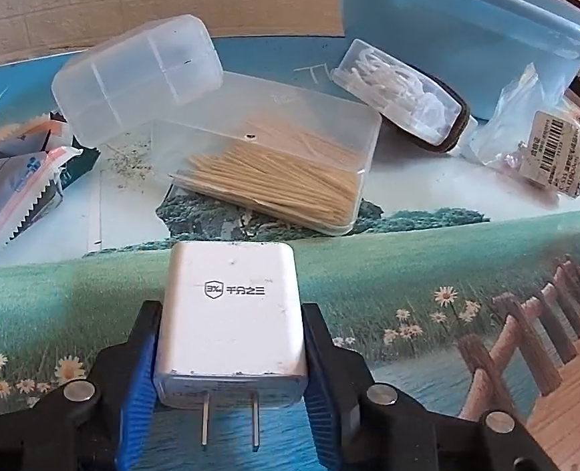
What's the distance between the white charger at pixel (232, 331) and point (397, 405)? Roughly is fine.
2 in
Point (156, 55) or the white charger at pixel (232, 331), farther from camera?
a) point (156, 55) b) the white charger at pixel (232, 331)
a
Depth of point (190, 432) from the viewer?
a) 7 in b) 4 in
b
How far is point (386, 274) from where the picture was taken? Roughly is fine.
6 in
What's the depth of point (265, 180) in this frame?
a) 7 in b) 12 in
a
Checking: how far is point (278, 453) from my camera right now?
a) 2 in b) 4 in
b
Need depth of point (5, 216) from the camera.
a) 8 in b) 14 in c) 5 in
c
